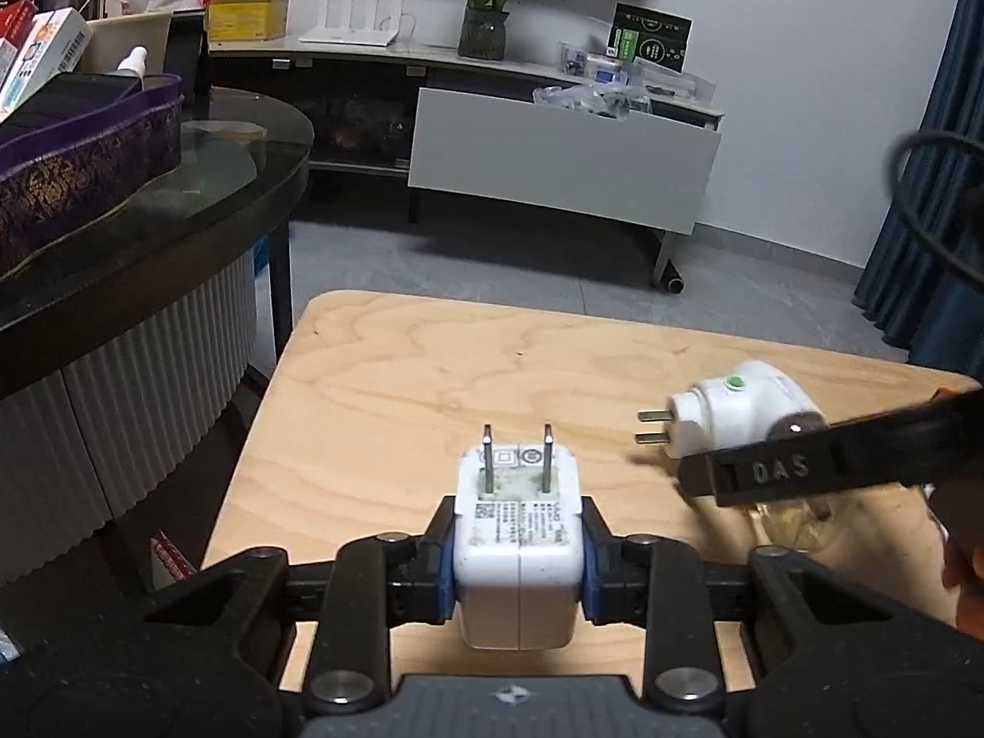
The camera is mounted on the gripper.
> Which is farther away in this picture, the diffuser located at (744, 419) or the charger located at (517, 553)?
The diffuser.
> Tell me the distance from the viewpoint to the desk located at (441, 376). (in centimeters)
About 29.8 cm.
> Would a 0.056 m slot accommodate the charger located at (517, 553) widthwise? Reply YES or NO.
YES.
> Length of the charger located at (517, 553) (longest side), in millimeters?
About 51 mm.
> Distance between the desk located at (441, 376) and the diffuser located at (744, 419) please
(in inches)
About 5.9 in.
